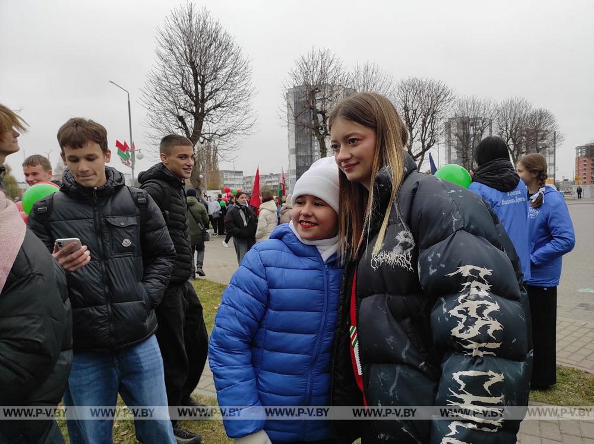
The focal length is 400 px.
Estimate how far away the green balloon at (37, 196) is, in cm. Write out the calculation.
Opposite edges: (23, 212), (56, 184)
Physical span ~ 36.7 cm
Span in pixels = sqrt((56 - 23)**2 + (212 - 184)**2) = 43 px
Distance from the camera = focal length * physical span / span in pixels = 400 * 36.7 / 43 = 341.4 cm
